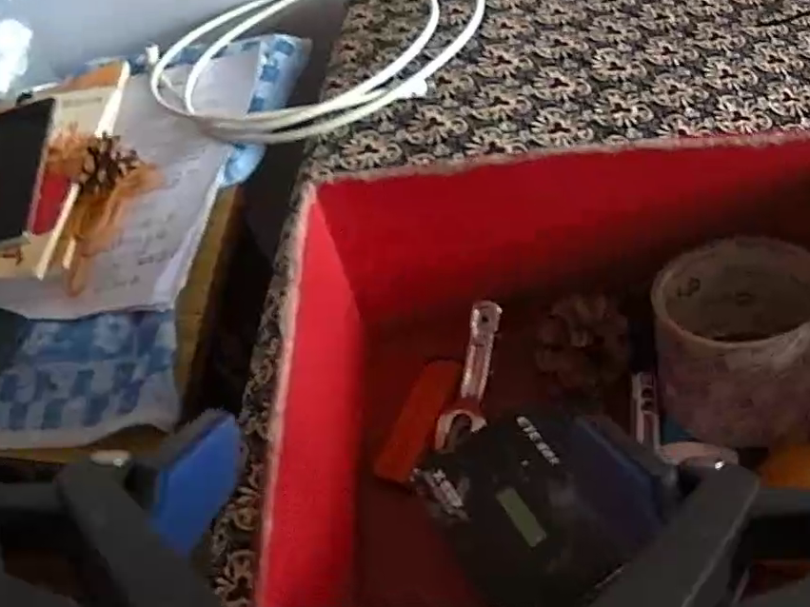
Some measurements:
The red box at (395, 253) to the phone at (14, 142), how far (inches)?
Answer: 15.9 in
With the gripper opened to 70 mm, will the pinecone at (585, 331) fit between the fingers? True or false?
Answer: true
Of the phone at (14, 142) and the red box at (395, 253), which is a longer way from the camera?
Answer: the phone
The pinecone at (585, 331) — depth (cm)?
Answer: 31.9 cm
